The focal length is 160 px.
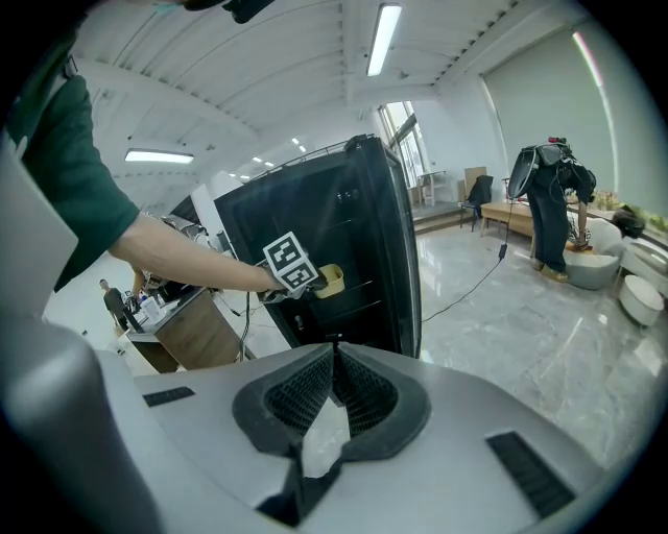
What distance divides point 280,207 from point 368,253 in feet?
0.901

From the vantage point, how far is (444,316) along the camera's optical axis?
1.031 m

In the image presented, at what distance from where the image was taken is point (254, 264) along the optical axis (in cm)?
38.7

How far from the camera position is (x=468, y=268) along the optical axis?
4.554ft

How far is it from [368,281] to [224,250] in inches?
171.52

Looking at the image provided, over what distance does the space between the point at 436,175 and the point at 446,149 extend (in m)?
0.631

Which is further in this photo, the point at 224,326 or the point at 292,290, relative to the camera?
the point at 224,326

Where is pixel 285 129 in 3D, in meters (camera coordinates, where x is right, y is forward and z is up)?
(-1.023, 2.600, 2.842)

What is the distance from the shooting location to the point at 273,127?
95.89 inches

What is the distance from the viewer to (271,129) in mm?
2462

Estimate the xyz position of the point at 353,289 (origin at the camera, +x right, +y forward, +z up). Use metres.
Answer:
(0.062, 0.516, -0.077)

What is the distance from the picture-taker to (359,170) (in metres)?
0.333

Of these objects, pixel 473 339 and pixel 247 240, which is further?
pixel 473 339

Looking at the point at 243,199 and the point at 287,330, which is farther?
the point at 287,330

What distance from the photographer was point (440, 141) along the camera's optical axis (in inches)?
100.69

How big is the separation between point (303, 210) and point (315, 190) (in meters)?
0.065

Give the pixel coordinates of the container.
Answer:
(330, 275)

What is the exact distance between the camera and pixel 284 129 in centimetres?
258.4
